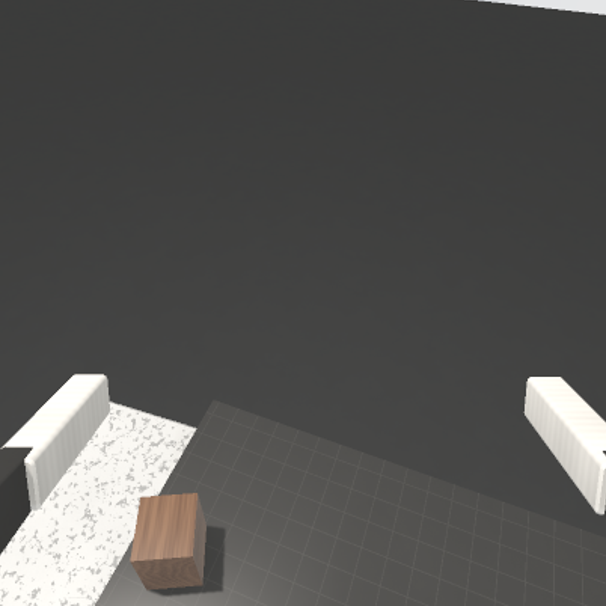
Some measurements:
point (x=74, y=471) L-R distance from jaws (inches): 6.6 left
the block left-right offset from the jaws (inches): 3.1 left
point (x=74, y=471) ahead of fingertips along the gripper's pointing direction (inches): 7.7
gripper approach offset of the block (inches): 4.7
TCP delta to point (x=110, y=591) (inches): 4.7 left, then 7.8 down, then 5.2 forward
